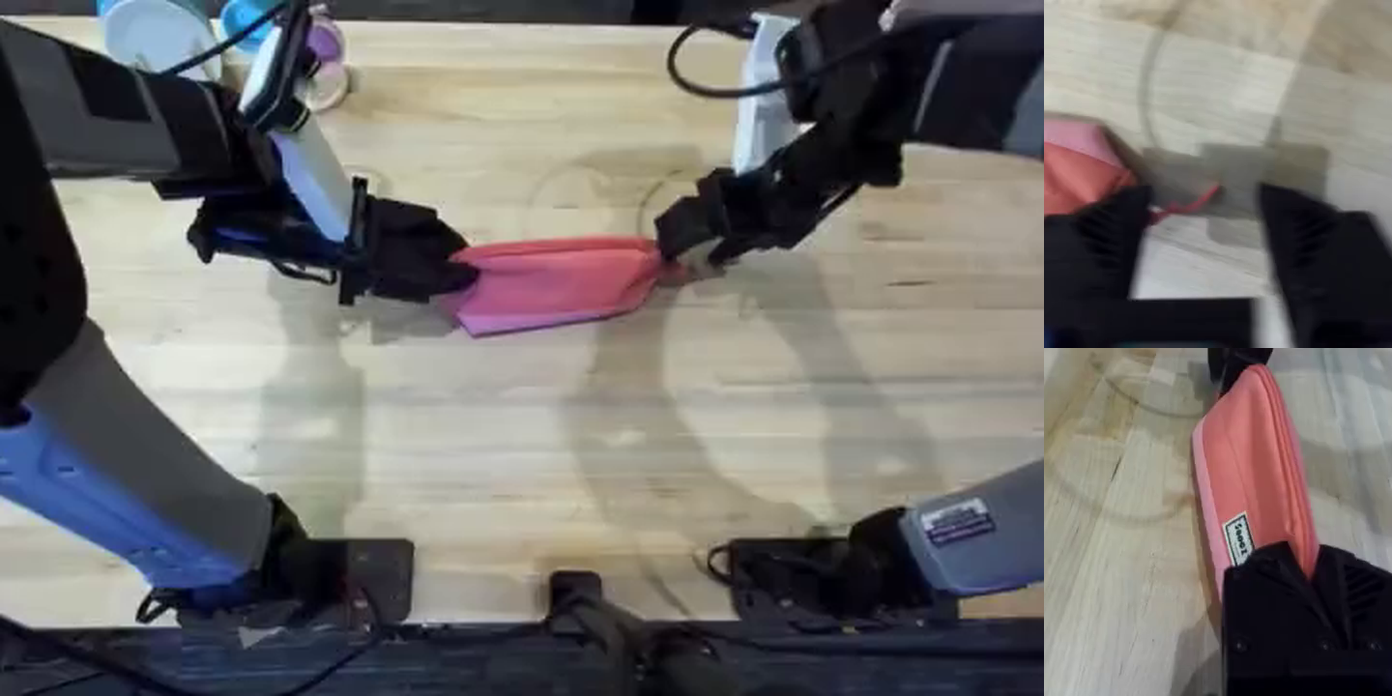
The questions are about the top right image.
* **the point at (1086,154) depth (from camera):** 21 centimeters
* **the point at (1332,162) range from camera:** 20 centimeters
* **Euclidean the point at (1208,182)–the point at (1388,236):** 11 centimeters
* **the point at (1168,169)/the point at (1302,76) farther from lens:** the point at (1168,169)
